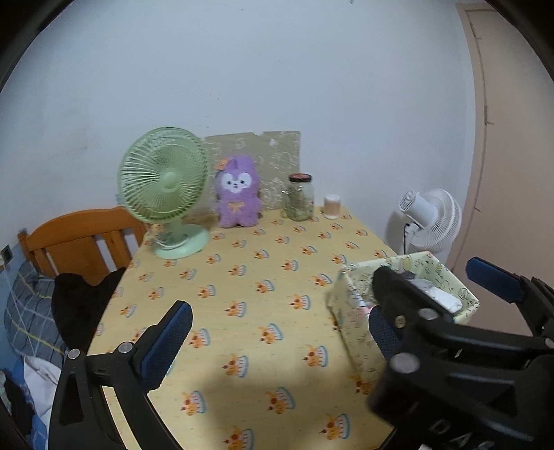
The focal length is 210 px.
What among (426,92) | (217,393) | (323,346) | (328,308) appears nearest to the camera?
(217,393)

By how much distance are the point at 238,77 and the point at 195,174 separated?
0.380m

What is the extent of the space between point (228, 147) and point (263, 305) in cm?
50.7

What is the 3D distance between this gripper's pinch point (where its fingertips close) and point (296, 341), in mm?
212

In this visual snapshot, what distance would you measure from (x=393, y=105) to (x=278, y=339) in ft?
2.918

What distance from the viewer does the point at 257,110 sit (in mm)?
583

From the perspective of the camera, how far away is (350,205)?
81.4 centimetres

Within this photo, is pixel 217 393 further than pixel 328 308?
No

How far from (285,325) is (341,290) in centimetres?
11.0

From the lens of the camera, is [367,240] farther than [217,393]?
Yes

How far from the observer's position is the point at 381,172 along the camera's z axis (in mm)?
768

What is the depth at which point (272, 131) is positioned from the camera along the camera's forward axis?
627 millimetres

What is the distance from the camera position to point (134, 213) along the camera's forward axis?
0.376 metres

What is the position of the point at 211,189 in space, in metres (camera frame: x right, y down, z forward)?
(-0.230, -0.176, 0.681)

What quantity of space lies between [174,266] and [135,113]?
522 millimetres

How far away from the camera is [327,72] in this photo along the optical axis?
543 millimetres

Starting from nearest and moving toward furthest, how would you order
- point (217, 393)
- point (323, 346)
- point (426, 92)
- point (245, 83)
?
point (217, 393) → point (323, 346) → point (245, 83) → point (426, 92)

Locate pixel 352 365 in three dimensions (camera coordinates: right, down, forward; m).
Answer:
(0.105, 0.179, 0.258)

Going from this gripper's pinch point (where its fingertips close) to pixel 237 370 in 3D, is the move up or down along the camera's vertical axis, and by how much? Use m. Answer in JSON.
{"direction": "down", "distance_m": 0.147}

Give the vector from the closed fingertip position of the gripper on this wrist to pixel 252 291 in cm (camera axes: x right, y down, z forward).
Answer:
(-5.1, 6.2, 27.3)

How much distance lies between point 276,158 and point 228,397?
0.666 meters

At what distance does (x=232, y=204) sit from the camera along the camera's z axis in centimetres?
61.1

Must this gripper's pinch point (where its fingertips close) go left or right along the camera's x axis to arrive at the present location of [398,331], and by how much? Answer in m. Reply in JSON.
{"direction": "right", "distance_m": 0.049}

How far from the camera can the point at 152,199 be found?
0.378 m

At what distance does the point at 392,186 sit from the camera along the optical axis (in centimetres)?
80.9

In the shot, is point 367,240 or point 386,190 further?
point 386,190

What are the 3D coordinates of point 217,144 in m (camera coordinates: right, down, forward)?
(-0.197, -0.311, 0.613)
